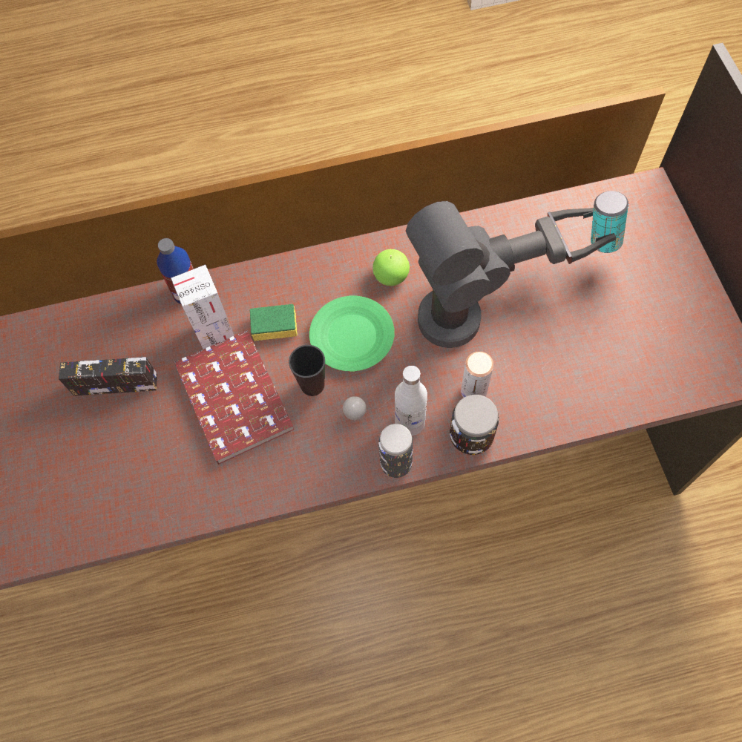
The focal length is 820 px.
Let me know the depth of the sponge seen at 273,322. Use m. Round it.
Judging by eye, the sponge seen at 273,322 is 1.7m from the camera.
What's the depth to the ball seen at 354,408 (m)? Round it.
Looking through the camera, the ball seen at 354,408 is about 1.6m away.
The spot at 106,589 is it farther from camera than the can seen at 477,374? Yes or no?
yes
